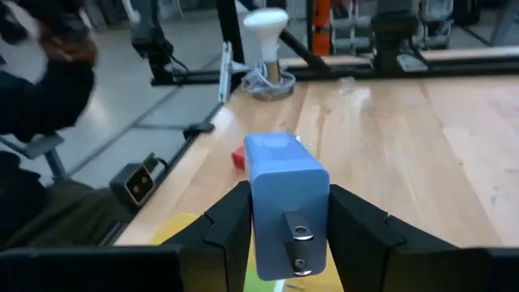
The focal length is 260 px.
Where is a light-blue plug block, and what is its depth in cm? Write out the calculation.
Position in the image: (289, 175)
Endpoints: (253, 208), (328, 200)
Span in pixels = √((328 − 253)² + (208 − 200)²) = 75 px
Real span ≈ 2.7 cm
Distance from the camera = focal length × real span ÷ span in pixels = 260 × 2.7 ÷ 75 = 9.4 cm
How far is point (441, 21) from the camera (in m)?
1.79
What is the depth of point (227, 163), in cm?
41.8
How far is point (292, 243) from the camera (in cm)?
8.4
